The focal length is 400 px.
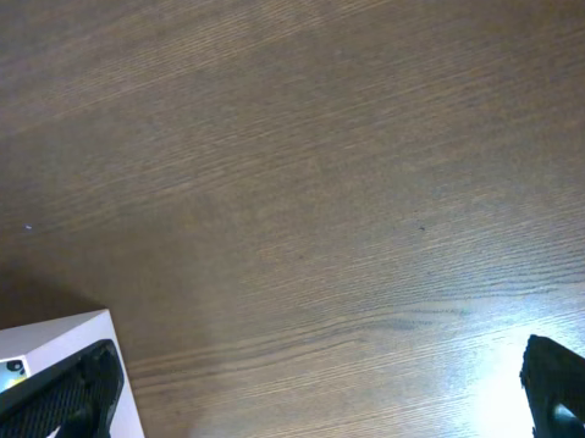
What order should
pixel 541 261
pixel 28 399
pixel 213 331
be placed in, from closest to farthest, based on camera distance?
pixel 28 399 < pixel 541 261 < pixel 213 331

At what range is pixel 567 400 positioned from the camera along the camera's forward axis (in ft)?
0.247

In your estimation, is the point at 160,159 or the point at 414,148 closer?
the point at 414,148

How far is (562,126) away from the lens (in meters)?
0.315

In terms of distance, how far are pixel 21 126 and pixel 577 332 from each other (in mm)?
535

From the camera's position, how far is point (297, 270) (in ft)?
1.163

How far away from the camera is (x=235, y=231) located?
359 millimetres

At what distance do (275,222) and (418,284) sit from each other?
0.449 feet

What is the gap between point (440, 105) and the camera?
0.327 meters

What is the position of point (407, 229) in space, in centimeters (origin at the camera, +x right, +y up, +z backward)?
(10.0, -0.9, -33.9)

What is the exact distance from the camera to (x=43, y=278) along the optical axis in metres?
0.388

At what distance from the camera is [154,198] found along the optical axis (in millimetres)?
367

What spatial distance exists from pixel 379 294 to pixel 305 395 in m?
0.117

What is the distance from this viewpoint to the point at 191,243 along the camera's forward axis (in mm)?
365

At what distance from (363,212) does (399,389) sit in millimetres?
164

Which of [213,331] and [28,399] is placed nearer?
[28,399]

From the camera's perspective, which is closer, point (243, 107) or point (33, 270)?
point (243, 107)

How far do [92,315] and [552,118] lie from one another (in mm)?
438

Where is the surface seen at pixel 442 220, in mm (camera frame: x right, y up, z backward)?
(129, -1, -334)

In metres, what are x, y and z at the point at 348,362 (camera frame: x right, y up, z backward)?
(0.051, -0.130, -0.356)

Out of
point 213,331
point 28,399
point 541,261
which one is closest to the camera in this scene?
point 28,399

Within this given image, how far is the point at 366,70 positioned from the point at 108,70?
23.3 centimetres

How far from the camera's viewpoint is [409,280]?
13.47 inches
